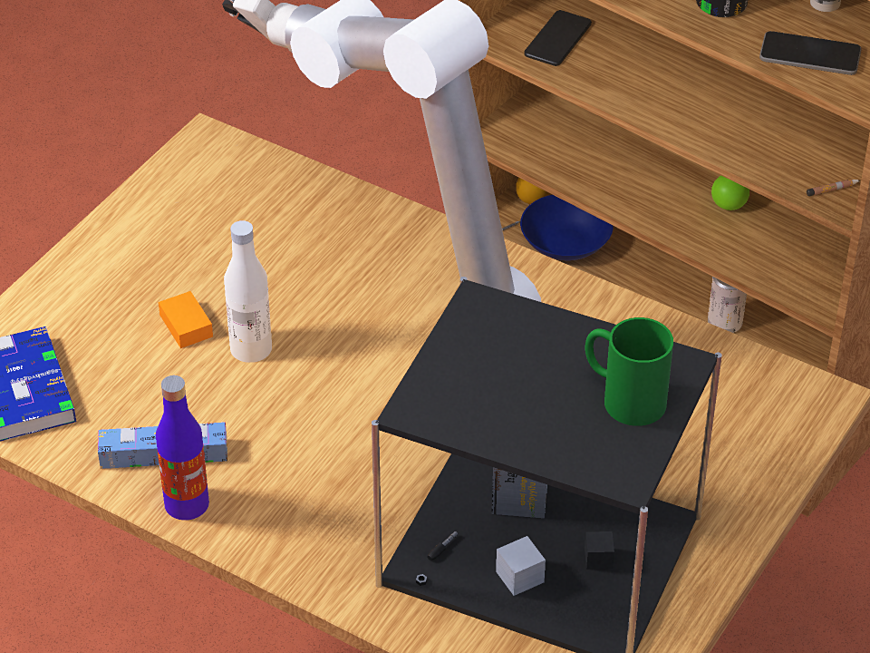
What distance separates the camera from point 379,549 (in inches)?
111.53

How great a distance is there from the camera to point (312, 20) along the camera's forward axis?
3.007m

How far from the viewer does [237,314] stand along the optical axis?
122.51 inches

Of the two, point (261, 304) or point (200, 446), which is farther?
point (261, 304)

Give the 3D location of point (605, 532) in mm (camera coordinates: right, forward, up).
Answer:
(222, 2894, -268)

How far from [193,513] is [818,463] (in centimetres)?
85.1

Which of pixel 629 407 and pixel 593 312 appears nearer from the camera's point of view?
pixel 629 407

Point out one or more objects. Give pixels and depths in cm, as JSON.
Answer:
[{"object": "plug", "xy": [440, 547], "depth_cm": 290.6}, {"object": "bottle", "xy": [246, 298], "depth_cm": 308.8}]

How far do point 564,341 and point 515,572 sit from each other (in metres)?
0.306

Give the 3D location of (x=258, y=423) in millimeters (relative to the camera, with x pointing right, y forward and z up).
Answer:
(-245, 3092, -135)

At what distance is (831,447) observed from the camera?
3.063m

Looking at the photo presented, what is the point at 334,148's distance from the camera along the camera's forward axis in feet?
16.273

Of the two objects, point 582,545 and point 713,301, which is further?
point 713,301

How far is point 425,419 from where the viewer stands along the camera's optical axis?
8.783 ft

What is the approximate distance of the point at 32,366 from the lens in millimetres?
3132

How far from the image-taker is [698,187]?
413.6 cm

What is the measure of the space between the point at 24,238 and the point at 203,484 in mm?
1932

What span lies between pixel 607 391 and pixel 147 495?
69.6cm
